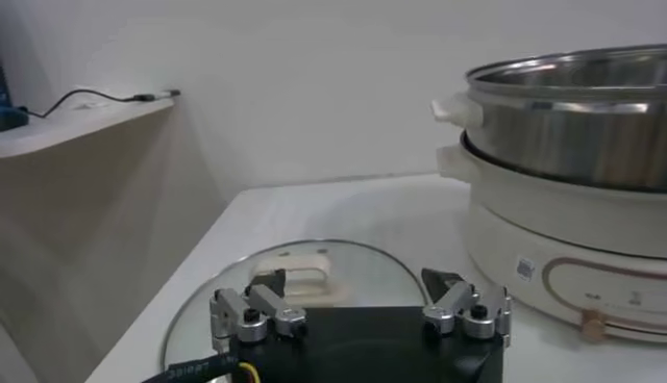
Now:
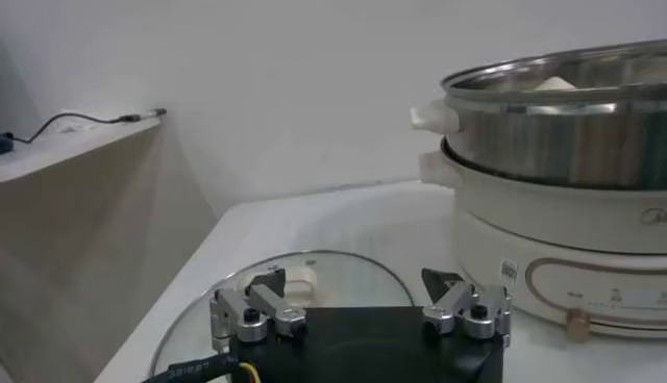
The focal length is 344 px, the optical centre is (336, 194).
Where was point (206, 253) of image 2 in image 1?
[216, 236]
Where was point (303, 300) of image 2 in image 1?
[316, 288]
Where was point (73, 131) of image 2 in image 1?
[87, 108]
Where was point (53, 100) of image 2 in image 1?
[68, 75]
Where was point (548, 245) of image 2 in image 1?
[567, 244]
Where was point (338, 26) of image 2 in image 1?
[358, 13]
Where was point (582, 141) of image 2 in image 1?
[612, 140]
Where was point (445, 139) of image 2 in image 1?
[465, 133]
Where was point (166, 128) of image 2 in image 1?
[179, 109]
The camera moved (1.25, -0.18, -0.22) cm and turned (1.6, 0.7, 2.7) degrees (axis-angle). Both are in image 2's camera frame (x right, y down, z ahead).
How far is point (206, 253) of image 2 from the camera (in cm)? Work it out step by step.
In image 1: (216, 236)
Lens distortion: small
With the camera's turn undone = (216, 236) rotated by (-1.6, -0.7, -2.7) degrees = (213, 252)
Shift in x = 213 - 206 = 7 px, too small to triangulate
Depth by eye: about 56.2 cm
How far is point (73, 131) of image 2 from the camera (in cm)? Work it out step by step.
In image 1: (87, 108)
Lens distortion: small
With the camera's turn undone = (87, 108) rotated by (-1.6, -0.7, -2.7) degrees = (79, 129)
Shift in x = 79 - 73 = 6 px, too small to triangulate
Depth by eye: about 60.9 cm
